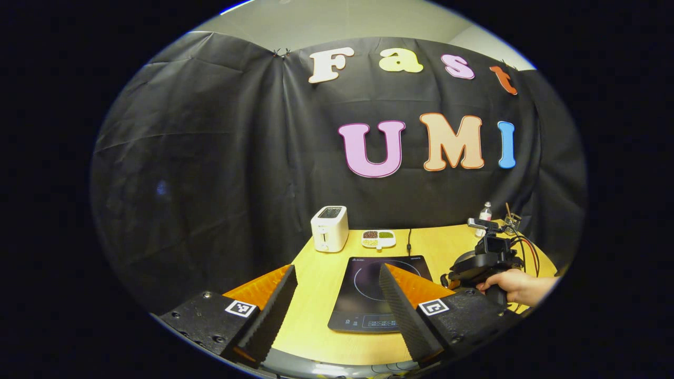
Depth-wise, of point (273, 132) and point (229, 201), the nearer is point (229, 201).
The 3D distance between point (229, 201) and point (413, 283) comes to six hundred sixty-five millimetres.
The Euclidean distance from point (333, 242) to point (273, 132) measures six hundred fifty-eight millimetres.
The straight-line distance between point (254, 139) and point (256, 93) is two hundred eighty millimetres.
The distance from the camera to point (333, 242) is six hundred forty-six millimetres.
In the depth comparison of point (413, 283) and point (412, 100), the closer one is point (413, 283).
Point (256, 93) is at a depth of six hundred sixteen millimetres.
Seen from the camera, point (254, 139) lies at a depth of six hundred fifty-nine millimetres.
